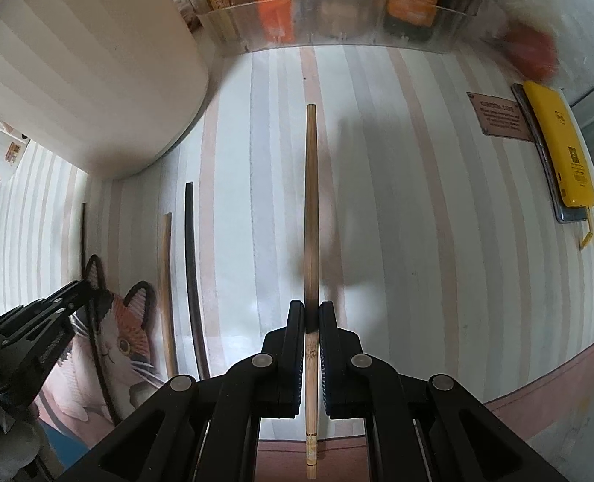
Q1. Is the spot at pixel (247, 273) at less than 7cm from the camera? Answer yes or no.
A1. no

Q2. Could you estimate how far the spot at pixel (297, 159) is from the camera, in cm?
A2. 17.6cm

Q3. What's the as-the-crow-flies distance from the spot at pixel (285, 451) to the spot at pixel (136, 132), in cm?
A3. 25.0cm

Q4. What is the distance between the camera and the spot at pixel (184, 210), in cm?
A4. 17.7cm

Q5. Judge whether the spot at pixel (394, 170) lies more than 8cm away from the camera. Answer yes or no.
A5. yes

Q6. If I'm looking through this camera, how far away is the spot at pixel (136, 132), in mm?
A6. 147mm

